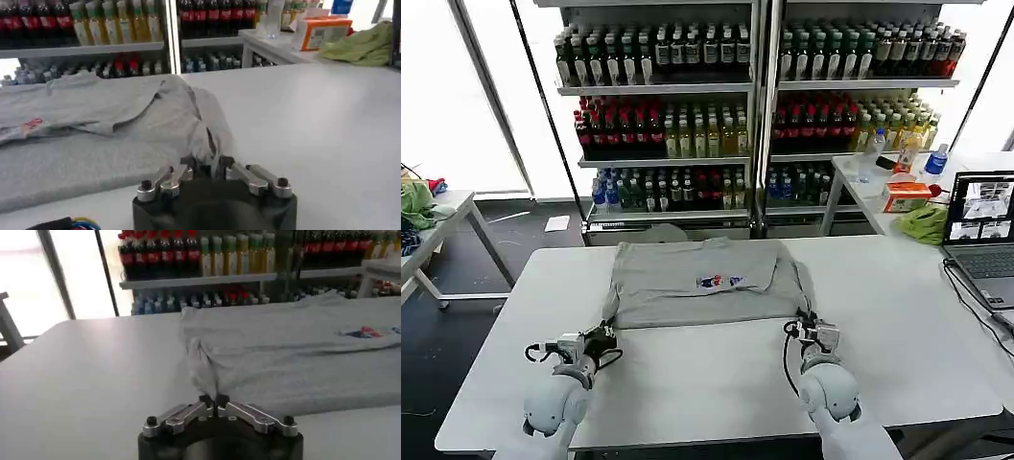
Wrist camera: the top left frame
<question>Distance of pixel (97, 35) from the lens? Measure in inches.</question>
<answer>40.5 inches</answer>
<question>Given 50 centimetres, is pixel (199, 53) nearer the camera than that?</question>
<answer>no</answer>
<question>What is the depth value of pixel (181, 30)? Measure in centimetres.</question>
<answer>107.1 centimetres</answer>
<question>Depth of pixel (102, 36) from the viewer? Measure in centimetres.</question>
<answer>104.1 centimetres</answer>
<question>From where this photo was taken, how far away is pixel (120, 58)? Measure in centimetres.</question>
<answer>112.9 centimetres</answer>
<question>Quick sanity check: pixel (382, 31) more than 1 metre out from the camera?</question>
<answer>no</answer>
